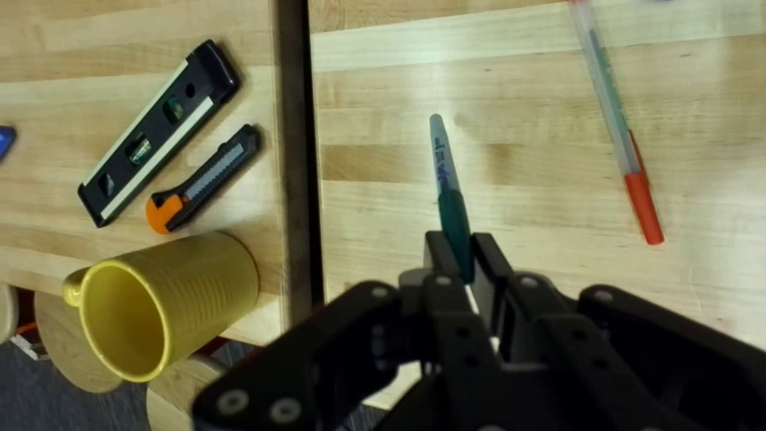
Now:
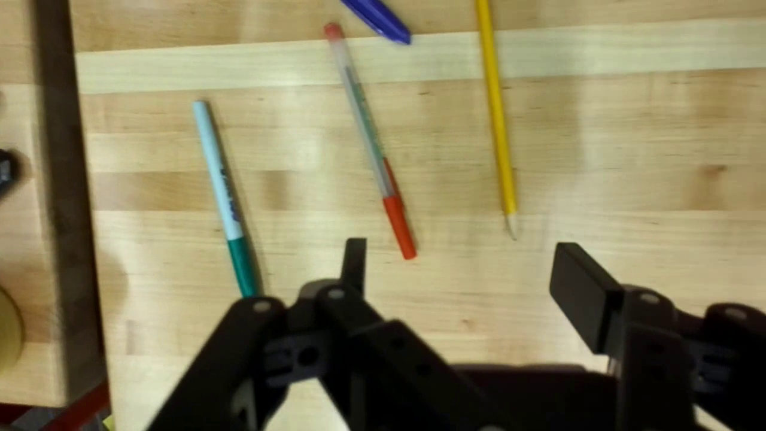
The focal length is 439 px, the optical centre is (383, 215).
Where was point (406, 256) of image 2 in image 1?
[649, 240]
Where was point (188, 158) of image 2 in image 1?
[409, 131]
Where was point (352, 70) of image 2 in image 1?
[597, 34]
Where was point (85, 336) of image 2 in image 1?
[304, 291]
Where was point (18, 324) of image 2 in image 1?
[256, 276]
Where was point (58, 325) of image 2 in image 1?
[286, 280]
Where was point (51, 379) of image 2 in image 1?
[279, 326]
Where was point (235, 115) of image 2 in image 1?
[459, 88]
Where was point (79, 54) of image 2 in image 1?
[314, 35]
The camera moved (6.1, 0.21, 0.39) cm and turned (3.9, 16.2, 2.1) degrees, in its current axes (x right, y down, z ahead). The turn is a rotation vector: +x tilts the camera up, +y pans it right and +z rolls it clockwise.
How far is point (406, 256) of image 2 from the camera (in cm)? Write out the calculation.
In image 1: (649, 240)
Lens distortion: small
With the camera's turn undone = (649, 240) rotated by (-3.9, -16.2, -2.1) degrees = (503, 259)
Parallax in x = 503 - 406 = 97 px
Pixels from centre = 503 - 383 = 120 px
Depth = (focal length · move right - pixels from centre · move ahead) / parallax = (439 · 6.1 - 120 · 0.39) / 97 = (2677.9 - 46.8) / 97 = 2631.1 / 97 = 27.1 cm
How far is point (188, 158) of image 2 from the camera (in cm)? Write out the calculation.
In image 1: (409, 131)
Lens distortion: small
With the camera's turn undone = (409, 131) rotated by (-3.9, -16.2, -2.1) degrees = (281, 162)
Parallax in x = 281 - 188 = 93 px
Pixels from centre = 281 - 383 = -102 px
Depth = (focal length · move right - pixels from centre · move ahead) / parallax = (439 · 6.1 - (-102) · 0.39) / 93 = (2677.9 - (-39.78)) / 93 = 2717.68 / 93 = 29.2 cm
